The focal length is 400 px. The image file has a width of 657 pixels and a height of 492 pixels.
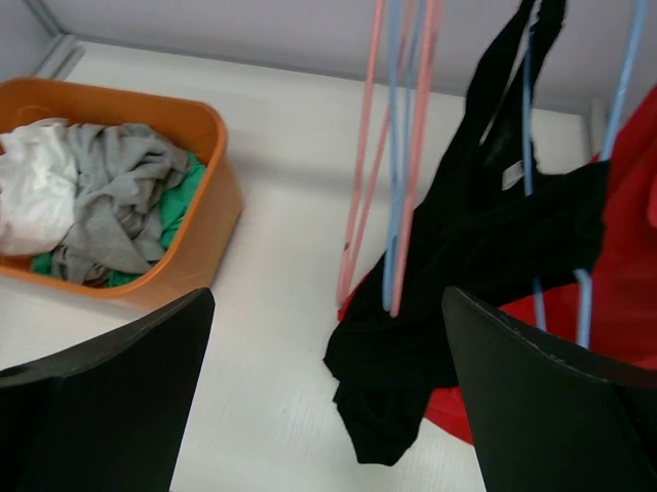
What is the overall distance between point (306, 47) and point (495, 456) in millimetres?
764

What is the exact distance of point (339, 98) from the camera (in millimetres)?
722

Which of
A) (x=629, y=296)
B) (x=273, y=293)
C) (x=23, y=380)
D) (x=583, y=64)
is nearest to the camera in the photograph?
(x=23, y=380)

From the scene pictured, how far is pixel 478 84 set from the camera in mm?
379

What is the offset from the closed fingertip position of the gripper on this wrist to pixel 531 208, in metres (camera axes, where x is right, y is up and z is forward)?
(0.117, 0.042, 0.079)

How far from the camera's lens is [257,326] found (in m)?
0.553

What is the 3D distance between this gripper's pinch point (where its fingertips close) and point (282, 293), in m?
0.429

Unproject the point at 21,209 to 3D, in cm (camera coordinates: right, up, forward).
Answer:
(-38.6, 5.2, 49.6)

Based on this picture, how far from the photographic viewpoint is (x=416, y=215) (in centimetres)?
45.9

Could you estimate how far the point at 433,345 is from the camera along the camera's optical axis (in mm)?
437

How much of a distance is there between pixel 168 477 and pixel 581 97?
0.792 metres

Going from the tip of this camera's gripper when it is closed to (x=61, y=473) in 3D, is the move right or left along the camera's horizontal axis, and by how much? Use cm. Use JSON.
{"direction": "left", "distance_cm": 4.6}

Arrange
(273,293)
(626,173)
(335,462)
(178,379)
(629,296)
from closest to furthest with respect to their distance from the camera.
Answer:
(178,379) < (629,296) < (626,173) < (335,462) < (273,293)

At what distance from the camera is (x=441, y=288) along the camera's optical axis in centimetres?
34.4

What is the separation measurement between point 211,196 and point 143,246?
0.423 ft

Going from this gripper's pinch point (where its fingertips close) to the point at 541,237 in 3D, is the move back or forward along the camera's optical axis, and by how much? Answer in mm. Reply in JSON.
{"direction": "forward", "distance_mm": 60}

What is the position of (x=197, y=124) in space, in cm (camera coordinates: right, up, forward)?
(-18.0, 17.3, 54.4)

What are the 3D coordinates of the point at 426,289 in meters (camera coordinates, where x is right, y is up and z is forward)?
(0.090, -0.036, 0.373)

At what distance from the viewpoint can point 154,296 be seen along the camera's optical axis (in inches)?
17.96

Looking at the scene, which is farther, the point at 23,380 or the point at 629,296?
the point at 629,296

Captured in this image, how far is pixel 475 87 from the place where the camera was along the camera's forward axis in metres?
0.384

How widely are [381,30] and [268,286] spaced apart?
44.5 cm

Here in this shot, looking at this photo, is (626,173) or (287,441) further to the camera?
(287,441)

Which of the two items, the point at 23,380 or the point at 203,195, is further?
the point at 203,195

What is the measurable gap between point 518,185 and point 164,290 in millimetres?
381

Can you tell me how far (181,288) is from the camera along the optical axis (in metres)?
0.488

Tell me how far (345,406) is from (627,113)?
2.200ft
